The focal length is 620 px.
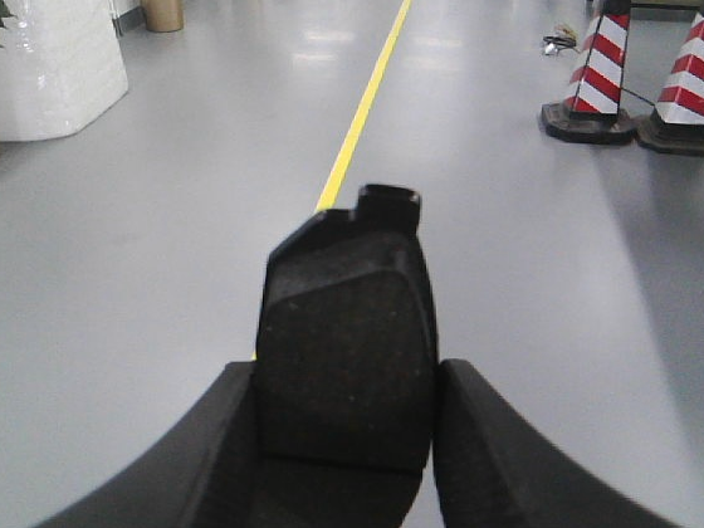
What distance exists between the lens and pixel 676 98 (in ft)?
8.32

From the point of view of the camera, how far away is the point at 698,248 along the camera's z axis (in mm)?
2000

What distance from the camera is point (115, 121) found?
280.5cm

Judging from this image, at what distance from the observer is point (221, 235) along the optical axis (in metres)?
2.01

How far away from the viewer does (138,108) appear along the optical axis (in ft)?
9.57

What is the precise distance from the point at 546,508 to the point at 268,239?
1936 millimetres

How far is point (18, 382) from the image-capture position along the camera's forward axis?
1490 millimetres

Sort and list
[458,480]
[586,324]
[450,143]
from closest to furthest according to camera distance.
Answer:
1. [458,480]
2. [586,324]
3. [450,143]

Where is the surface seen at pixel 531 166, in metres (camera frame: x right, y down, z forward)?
(0.706, -0.385, 2.456)

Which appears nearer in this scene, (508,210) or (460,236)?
(460,236)

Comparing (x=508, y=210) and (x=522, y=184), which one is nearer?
(x=508, y=210)

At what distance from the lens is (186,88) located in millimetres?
3151

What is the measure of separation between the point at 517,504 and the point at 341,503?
54mm

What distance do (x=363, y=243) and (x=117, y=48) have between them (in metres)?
3.20

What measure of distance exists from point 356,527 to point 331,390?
3.1 cm

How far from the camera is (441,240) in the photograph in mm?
2015

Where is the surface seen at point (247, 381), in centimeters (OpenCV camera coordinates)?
(-2.0, 2.3, 12.0)

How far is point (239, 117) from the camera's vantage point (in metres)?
2.84

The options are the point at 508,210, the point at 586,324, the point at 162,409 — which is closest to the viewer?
the point at 162,409

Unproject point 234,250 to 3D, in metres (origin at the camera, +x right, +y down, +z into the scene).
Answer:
(-0.369, -0.041, 1.944)

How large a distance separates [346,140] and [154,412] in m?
1.55

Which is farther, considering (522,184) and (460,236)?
(522,184)

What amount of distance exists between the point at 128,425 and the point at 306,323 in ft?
4.59
